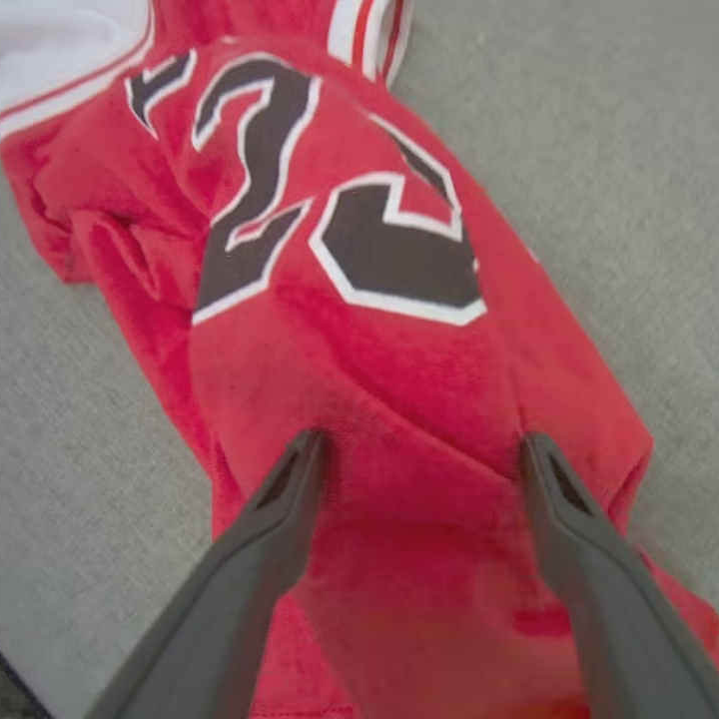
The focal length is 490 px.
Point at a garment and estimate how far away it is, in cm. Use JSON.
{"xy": [312, 268], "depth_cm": 9.3}
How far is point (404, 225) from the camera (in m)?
0.092
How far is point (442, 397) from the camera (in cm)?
9.7
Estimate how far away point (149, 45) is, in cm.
18.6
